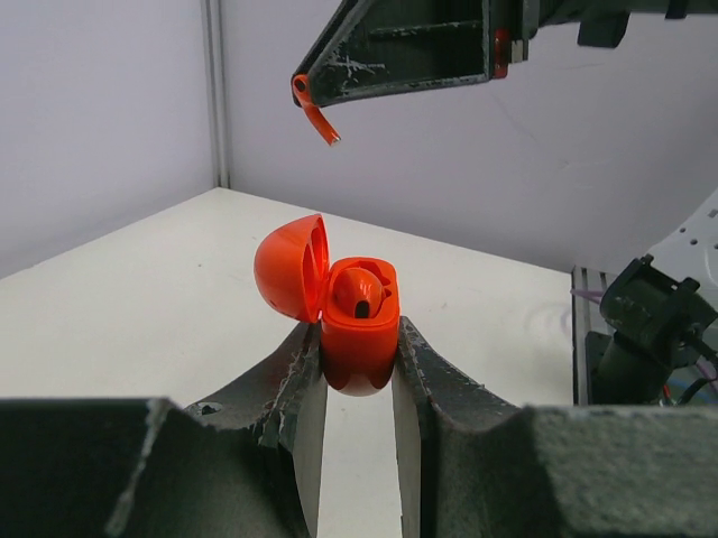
camera depth of the open charging case @ (361, 325)	4 inches
measured depth of the red earbud @ (315, 112)	7 inches
depth reading for point (468, 362)	20 inches
greater camera distance (point (574, 96), point (416, 226))	point (416, 226)
